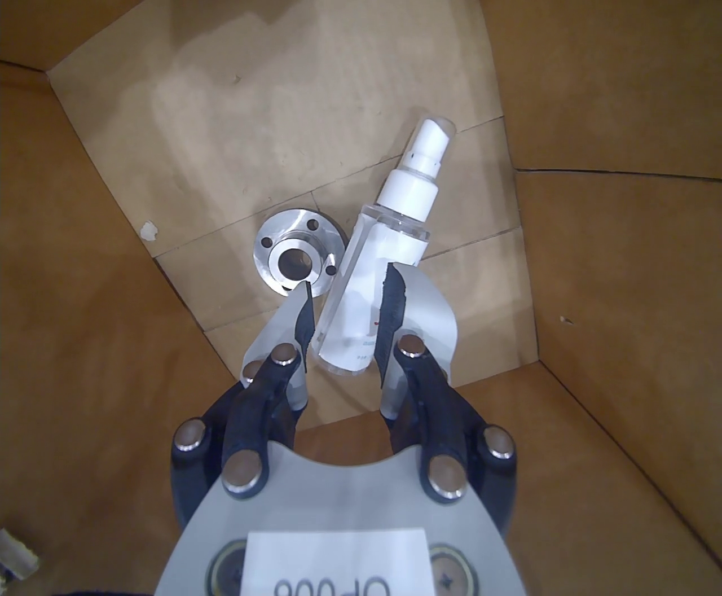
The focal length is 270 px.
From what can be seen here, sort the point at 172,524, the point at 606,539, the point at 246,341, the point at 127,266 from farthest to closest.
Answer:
the point at 246,341 → the point at 127,266 → the point at 172,524 → the point at 606,539

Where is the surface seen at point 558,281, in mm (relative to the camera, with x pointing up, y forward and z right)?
(5, 144, 116)

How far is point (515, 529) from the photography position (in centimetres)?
12.2

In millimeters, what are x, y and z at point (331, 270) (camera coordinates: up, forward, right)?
(12, 163, -11)

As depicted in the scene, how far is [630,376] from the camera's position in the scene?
11.0cm

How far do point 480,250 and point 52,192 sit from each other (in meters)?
0.229

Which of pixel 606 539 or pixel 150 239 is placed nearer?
pixel 606 539

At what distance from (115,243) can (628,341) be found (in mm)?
257

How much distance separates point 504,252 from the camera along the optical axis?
0.167 metres

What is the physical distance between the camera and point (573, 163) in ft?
0.339

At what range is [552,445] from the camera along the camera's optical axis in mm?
148

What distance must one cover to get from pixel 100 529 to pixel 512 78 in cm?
26.3

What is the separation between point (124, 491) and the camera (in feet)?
0.368

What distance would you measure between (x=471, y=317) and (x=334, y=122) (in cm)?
14.9

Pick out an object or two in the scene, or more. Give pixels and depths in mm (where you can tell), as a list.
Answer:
- round metal flange [296,257]: 153 mm
- clear spray bottle [365,266]

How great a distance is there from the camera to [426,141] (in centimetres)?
12.3

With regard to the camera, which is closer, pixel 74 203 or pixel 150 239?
pixel 74 203

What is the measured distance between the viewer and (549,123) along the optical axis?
0.354 feet
